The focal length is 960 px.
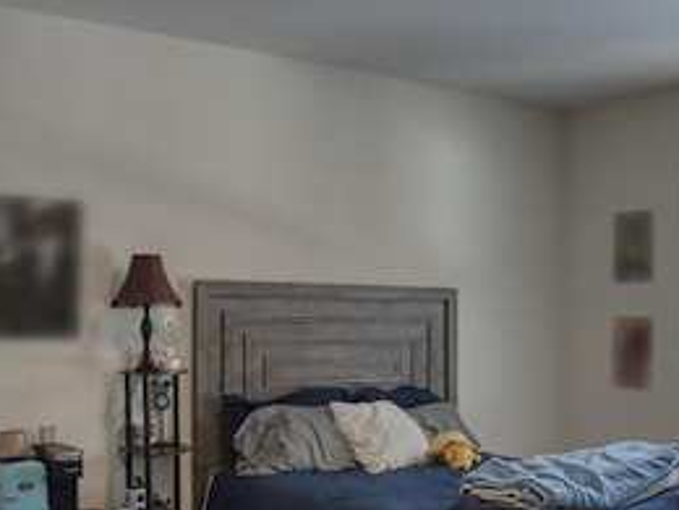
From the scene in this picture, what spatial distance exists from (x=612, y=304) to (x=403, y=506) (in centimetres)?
251

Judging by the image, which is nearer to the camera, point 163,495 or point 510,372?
point 163,495

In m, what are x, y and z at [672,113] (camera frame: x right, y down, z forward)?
(1.84, -0.78, 5.25)

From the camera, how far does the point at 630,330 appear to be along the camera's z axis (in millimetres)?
5396

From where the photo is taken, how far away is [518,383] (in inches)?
223

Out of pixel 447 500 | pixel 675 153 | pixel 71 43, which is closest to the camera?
pixel 447 500

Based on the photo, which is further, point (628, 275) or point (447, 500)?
point (628, 275)

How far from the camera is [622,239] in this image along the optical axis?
5.48m

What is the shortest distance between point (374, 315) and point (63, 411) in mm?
1652

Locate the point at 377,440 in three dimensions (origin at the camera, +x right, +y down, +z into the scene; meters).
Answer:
(0.18, 0.86, 4.39)

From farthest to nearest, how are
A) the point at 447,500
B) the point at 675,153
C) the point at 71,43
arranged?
the point at 675,153, the point at 71,43, the point at 447,500

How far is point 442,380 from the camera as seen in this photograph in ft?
17.6

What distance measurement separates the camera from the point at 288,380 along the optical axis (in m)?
4.79

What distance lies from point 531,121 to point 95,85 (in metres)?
2.62

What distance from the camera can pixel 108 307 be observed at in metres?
4.42

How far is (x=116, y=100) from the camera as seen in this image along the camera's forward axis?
449 centimetres

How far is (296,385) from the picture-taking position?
481 centimetres

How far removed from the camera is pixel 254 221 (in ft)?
15.8

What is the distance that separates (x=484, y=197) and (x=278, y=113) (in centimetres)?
138

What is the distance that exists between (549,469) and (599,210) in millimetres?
2674

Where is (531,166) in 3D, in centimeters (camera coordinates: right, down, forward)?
(117, -53, 580)

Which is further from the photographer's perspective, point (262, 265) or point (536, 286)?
point (536, 286)

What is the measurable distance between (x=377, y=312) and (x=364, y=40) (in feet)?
4.61
